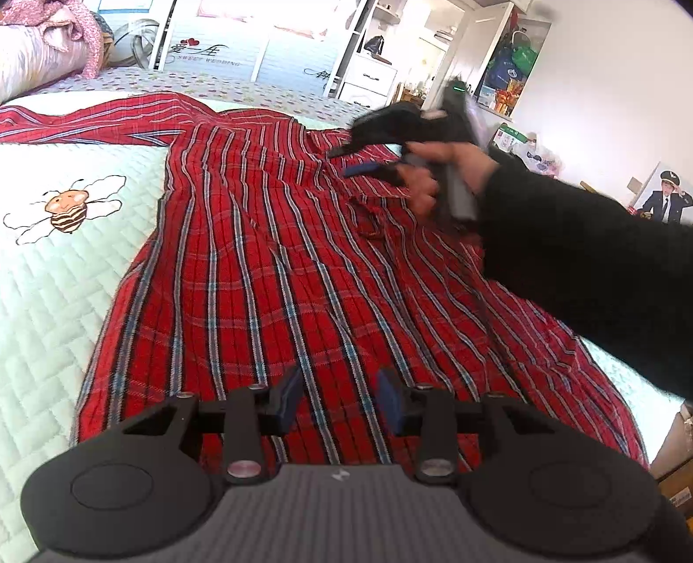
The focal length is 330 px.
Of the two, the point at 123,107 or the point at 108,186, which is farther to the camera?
the point at 123,107

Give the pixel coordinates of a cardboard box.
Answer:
[679, 449]

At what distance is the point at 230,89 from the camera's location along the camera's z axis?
88.1 cm

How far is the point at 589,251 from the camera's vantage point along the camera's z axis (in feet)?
0.58

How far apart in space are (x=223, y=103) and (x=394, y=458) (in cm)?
78.0

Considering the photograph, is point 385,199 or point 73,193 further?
point 385,199

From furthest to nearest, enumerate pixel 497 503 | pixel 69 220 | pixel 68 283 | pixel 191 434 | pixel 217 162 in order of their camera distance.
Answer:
pixel 217 162
pixel 69 220
pixel 68 283
pixel 191 434
pixel 497 503

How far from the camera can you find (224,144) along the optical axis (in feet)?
1.30

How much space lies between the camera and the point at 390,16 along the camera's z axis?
1.97 m

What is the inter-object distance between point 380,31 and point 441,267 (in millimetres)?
2590

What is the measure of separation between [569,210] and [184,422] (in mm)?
245

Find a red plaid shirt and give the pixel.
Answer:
[275,260]

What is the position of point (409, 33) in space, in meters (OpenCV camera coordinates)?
(0.574, -2.230, 2.276)

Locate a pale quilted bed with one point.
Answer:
[51, 304]

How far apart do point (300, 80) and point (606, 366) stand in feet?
7.68

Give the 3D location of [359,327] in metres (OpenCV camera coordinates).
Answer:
(0.008, 0.030, 0.214)

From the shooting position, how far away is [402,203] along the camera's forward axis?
1.313 feet

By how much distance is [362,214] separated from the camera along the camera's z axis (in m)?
0.36

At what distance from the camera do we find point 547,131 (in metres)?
1.85

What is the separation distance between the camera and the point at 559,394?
0.23 meters
